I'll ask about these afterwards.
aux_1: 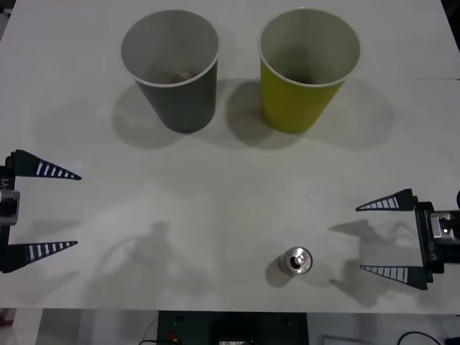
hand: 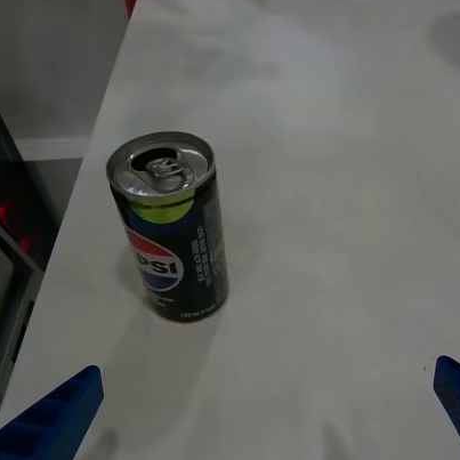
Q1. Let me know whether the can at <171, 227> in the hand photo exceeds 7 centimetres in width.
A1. No

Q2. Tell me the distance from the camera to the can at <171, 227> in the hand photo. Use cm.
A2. Approx. 21.1 centimetres

